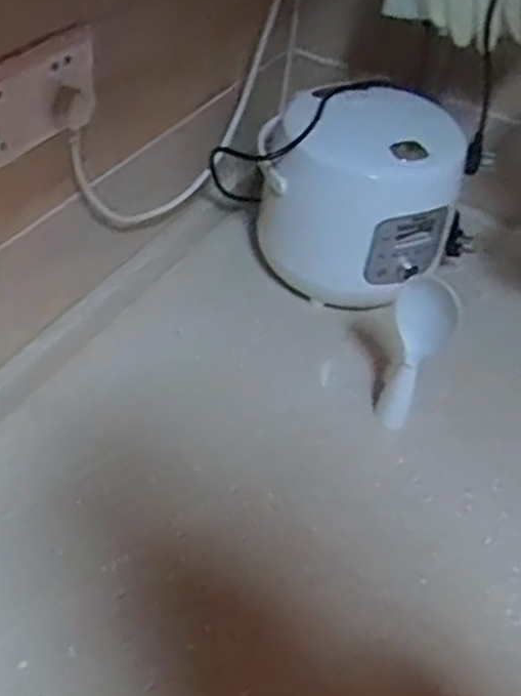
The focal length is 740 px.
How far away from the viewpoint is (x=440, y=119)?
865 mm

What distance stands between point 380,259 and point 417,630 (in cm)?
39.8

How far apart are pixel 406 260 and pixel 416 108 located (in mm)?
176

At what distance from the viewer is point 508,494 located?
2.501ft

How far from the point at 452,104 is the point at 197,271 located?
14.24 inches

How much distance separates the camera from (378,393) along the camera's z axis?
82.1cm

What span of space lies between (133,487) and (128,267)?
0.280 metres

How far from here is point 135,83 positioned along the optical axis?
886 mm

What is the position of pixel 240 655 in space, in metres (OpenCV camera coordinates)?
(-0.018, 0.258, 0.621)

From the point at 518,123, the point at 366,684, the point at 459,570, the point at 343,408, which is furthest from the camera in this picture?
the point at 518,123

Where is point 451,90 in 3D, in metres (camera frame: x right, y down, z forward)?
(0.212, -0.286, 0.847)

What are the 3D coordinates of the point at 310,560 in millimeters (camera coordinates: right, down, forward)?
(47, 199, 699)

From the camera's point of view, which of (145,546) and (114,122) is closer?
(145,546)

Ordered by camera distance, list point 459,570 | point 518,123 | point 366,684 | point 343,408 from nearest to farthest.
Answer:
point 366,684 < point 459,570 < point 343,408 < point 518,123

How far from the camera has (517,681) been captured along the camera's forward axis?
2.091 ft

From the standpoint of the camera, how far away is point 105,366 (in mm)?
816

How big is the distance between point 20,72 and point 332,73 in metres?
0.524

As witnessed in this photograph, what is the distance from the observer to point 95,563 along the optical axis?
2.169 feet

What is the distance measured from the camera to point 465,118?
85.6 centimetres

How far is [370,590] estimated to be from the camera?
0.684m

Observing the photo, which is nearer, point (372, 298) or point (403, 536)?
point (403, 536)

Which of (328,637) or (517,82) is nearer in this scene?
(328,637)

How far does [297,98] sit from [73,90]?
12.46 inches
